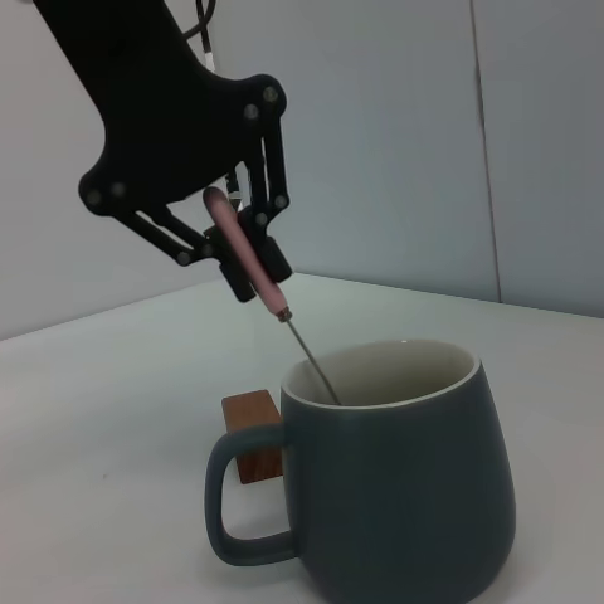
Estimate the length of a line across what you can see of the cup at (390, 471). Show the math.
Physical size ≈ 12.0 cm
Endpoints: (206, 471), (510, 471)
Apparent size = 510 - 206 = 304 px
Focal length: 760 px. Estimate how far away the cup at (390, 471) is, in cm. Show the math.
Distance from the camera = focal length × physical size / apparent size = 760 × 12.0 / 304 = 30.0 cm
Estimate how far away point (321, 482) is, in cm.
29.1
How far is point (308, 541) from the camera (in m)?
0.30
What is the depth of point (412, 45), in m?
0.69
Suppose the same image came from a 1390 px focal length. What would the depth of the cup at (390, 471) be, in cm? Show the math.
Distance from the camera = focal length × physical size / apparent size = 1390 × 12.0 / 304 = 54.9 cm
